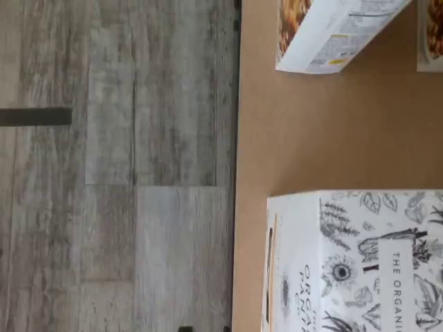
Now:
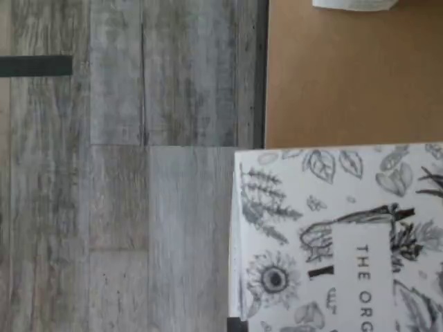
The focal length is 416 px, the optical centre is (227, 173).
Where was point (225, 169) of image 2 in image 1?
[205, 206]
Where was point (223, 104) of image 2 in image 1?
[203, 149]
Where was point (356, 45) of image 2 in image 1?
[312, 101]
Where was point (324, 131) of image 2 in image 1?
[287, 173]
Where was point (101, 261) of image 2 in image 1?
[90, 291]
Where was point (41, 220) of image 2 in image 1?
[37, 253]
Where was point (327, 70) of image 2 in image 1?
[288, 121]
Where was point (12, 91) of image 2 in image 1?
[17, 138]
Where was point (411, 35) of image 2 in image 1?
[358, 93]
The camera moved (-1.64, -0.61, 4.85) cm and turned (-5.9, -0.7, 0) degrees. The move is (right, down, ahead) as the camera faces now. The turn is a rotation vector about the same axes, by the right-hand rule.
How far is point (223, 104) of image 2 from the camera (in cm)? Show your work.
Match in image 1: (203, 149)
Lens distortion: small
Corrected for the turn = (203, 149) rotated by (5.9, 0.7, 0) degrees = (208, 106)
Disparity in x = 208 − 223 = -15 px
Pixels from centre = 208 − 227 = -19 px
Depth = (focal length × move right − pixels from centre × move ahead) / disparity = (416 × (-1.64) − (-19) × 4.85) / (-15) = (-682.24 − (-92.15)) / (-15) = -590.09 / (-15) = 39.3 cm
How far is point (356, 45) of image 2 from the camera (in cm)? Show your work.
Match in image 1: (312, 101)
Lens distortion: small
Corrected for the turn = (312, 101) rotated by (5.9, 0.7, 0) degrees = (319, 56)
Disparity in x = 319 − 356 = -37 px
Pixels from centre = 319 − 227 = 92 px
Depth = (focal length × move right − pixels from centre × move ahead) / disparity = (416 × (-1.64) − 92 × 4.85) / (-37) = (-682.24 − 446.2) / (-37) = -1128.44 / (-37) = 30.5 cm
